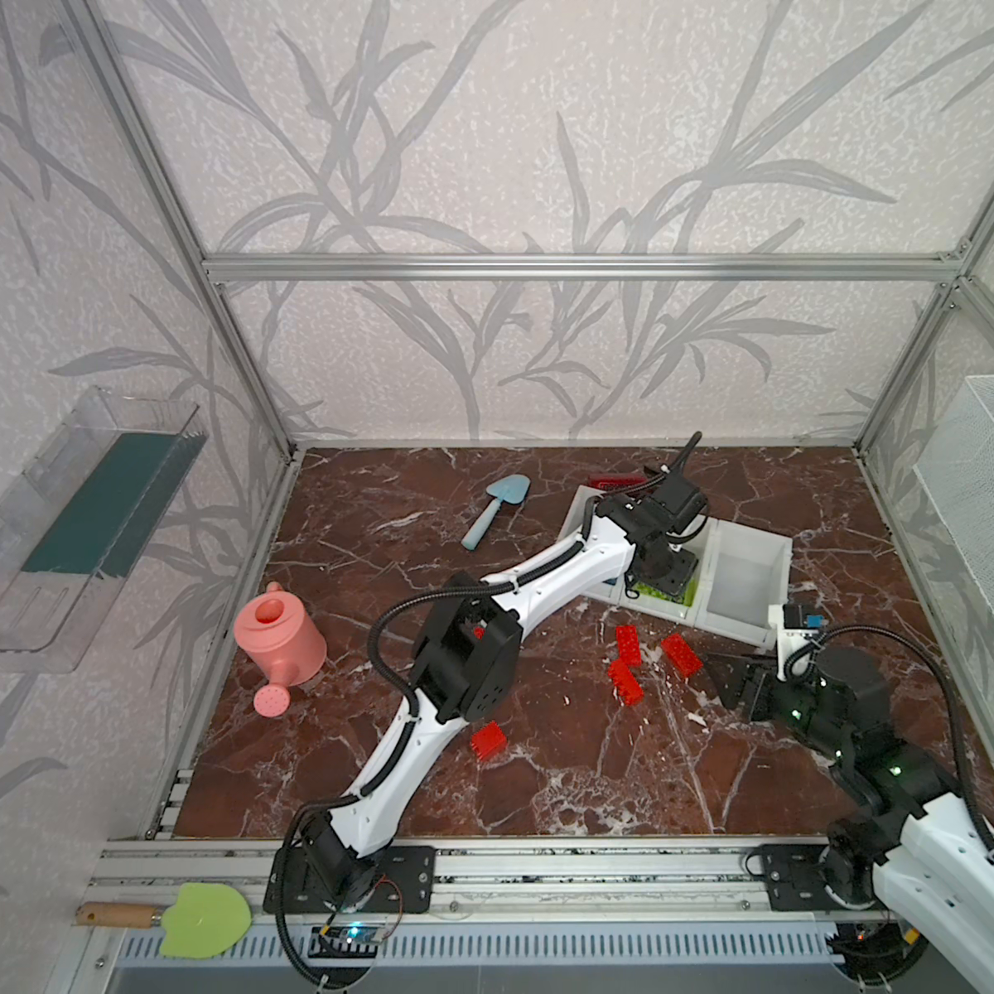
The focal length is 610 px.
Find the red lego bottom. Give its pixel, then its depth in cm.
(489, 740), 84.0 cm
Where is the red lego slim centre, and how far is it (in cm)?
(624, 679), 89.4 cm
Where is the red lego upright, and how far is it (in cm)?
(629, 652), 92.9 cm
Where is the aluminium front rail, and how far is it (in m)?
(514, 878), 0.764 m
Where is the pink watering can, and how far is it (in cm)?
(276, 625), 85.0 cm
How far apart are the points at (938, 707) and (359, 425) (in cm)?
111.5
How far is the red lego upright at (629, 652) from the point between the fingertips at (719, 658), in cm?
15.5
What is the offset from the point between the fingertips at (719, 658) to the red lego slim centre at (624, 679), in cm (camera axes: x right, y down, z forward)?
-11.9, 5.2, 7.6
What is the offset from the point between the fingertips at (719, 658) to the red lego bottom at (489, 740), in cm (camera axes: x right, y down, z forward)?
-31.0, 12.0, 2.2
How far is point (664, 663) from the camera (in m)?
0.937
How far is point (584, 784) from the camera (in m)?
0.826
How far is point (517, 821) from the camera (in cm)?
80.0
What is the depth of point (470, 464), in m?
1.205
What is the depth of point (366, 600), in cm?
100.8
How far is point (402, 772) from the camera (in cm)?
61.4
